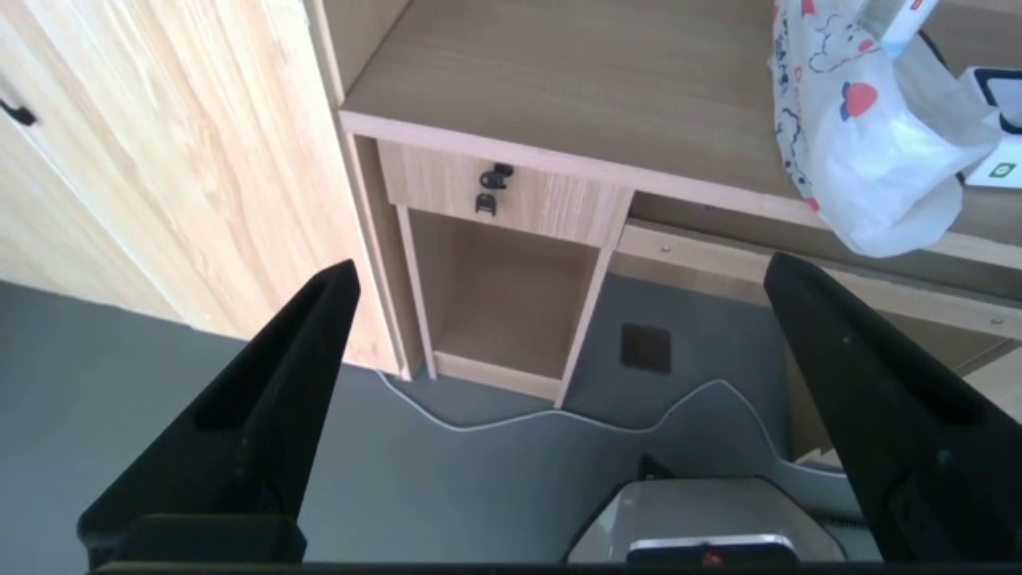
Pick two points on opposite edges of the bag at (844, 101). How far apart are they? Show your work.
True size: about 24.6 cm
Edge pixels: (773, 29), (955, 215)
Size in the image = sqrt((955 - 773)^2 + (215 - 29)^2) = 260 px
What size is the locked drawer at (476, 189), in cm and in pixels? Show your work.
True size: about 27.4 cm
Edge pixels: (384, 171), (622, 219)
Size in the image = sqrt((622 - 384)^2 + (219 - 171)^2) = 243 px
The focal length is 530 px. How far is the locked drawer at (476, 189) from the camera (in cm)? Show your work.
Distance from the camera = focal length * true size / size in the image = 530 * 27.4 / 243 = 59.8 cm
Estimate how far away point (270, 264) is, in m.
0.78
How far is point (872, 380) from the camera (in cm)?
9.2
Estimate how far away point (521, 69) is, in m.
0.58
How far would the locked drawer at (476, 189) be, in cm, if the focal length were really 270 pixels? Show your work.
Distance from the camera = focal length * true size / size in the image = 270 * 27.4 / 243 = 30.4 cm
